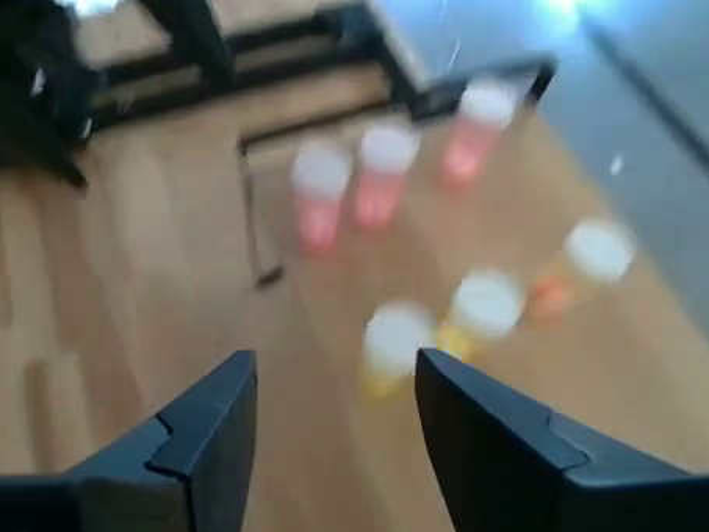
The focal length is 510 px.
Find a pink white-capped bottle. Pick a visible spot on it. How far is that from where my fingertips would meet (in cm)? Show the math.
Where the fingertips would meet: pixel (346, 369), depth ≈ 10.9 cm
Pink white-capped bottle: pixel (323, 163), depth ≈ 23.5 cm
Ahead = object depth - fingertip depth = 23.5 - 10.9 = 12.6 cm
Right of the fingertips ≈ 0.2 cm
Down from the fingertips ≈ -7.4 cm
Total distance = √(ahead² + right² + down²) = √(12.6² + 0.2² + (-7.4)²) = 14.6 cm
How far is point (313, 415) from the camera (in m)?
0.39
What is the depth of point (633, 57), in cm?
176.2
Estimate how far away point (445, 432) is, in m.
0.09
